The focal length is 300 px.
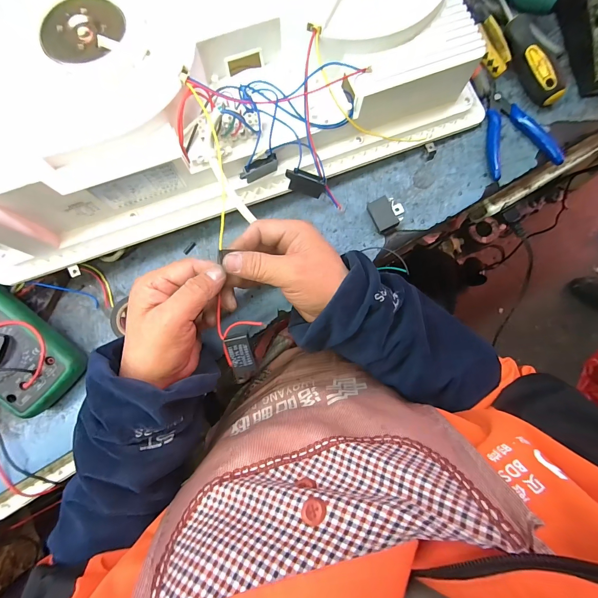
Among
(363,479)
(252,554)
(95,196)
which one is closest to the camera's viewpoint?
(252,554)

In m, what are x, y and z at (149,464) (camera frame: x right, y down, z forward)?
(-0.130, 0.144, 0.261)

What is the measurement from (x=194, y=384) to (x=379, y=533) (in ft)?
0.563

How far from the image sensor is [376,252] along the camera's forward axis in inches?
14.23

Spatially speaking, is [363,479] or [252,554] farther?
[363,479]

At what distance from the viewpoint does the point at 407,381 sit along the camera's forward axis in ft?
0.994

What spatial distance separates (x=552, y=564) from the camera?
129 mm

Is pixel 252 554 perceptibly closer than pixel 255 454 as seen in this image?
Yes

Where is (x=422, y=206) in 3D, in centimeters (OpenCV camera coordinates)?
(15.1, -11.4, 36.7)

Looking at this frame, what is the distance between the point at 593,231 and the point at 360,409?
1.443 m

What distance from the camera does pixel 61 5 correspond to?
280mm

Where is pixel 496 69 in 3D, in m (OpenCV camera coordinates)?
(0.237, -0.276, 0.361)

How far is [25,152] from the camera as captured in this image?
27.5cm

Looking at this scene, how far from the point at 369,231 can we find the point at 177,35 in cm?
27.6

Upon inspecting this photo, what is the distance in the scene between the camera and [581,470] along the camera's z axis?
7.94 inches

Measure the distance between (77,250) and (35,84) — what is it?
15.6 cm

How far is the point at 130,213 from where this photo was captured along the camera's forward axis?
0.330 meters

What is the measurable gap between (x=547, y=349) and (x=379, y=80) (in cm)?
125.1

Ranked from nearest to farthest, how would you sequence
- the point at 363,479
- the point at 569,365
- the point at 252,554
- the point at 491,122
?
the point at 252,554 → the point at 363,479 → the point at 491,122 → the point at 569,365

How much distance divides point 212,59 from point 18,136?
0.196m

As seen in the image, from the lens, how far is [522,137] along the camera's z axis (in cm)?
36.6

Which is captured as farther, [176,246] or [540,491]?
[176,246]

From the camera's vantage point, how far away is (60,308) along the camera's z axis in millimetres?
383
